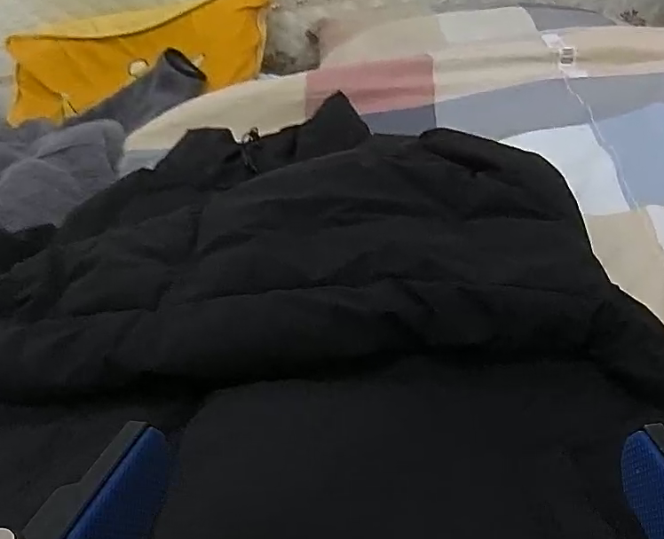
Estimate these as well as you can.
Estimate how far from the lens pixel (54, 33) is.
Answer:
102.7 cm
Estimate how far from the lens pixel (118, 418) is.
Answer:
28.0 cm
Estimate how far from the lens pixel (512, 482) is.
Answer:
21.5 cm
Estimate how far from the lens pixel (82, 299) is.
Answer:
34.4 cm
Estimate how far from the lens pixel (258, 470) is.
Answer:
22.6 cm
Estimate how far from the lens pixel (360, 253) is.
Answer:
30.7 cm
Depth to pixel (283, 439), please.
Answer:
24.2 cm
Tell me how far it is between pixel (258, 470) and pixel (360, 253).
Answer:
13.5 cm
